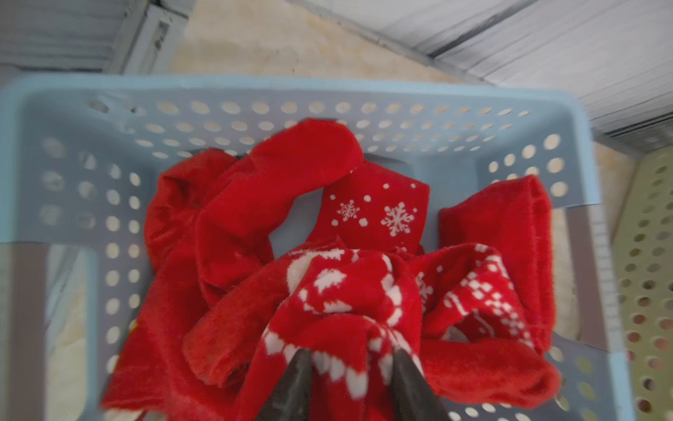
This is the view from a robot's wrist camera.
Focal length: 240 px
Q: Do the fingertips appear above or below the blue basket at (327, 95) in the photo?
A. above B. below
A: B
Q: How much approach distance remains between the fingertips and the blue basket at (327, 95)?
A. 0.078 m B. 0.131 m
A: A
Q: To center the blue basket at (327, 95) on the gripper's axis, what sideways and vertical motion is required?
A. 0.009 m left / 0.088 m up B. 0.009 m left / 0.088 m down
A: A
